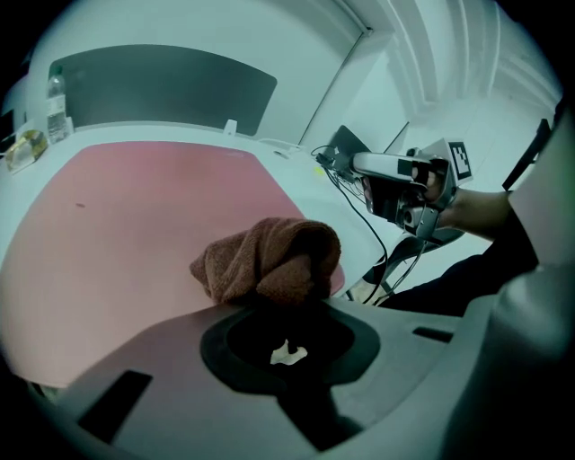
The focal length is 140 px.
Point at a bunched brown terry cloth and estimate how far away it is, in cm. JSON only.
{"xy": [269, 260], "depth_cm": 8.5}
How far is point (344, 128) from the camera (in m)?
0.61
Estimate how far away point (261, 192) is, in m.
0.23
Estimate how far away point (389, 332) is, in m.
0.04
